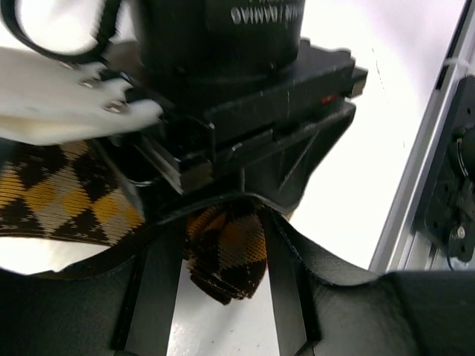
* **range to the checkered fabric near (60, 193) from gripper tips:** 8.5 centimetres
